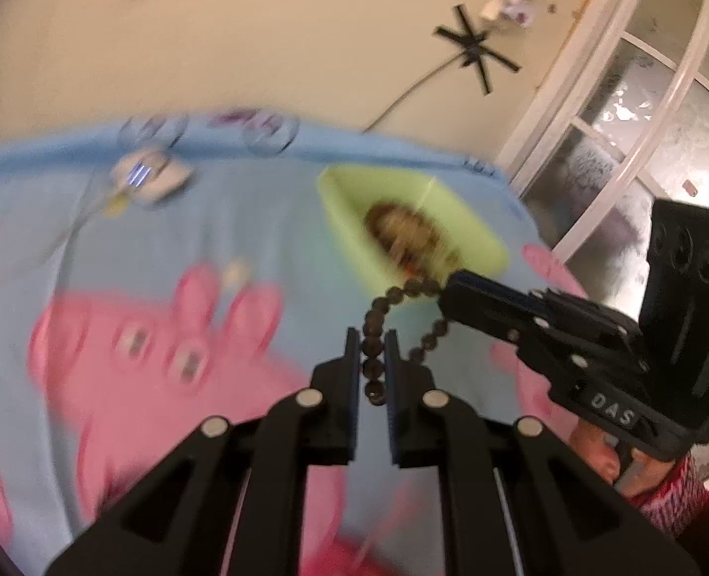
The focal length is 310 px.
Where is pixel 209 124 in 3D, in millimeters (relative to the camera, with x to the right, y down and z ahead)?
(-178, -192, 301)

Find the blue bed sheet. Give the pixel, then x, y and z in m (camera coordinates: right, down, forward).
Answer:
[246, 231], at (-0.101, -0.051, 0.272)

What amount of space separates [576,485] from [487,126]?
2.176ft

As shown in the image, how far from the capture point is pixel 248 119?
327 millimetres

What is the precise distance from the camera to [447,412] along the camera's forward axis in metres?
0.067

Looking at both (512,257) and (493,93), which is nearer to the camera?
(512,257)

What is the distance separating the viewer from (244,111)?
32.9 centimetres

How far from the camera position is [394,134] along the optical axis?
1.551 ft

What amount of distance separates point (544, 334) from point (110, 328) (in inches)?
10.14

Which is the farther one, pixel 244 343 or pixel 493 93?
pixel 493 93

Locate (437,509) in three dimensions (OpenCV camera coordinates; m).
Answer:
(0.055, 0.157, 0.169)

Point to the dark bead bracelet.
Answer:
(372, 323)

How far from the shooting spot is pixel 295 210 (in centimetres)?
31.4

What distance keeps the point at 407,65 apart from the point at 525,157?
0.403 meters

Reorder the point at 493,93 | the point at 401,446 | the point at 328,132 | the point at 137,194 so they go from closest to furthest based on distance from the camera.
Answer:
the point at 401,446
the point at 137,194
the point at 328,132
the point at 493,93

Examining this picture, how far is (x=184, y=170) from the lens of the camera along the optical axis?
27.8 centimetres

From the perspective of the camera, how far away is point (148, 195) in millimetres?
245

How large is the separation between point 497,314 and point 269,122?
1.188ft

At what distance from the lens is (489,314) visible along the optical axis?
0.120m
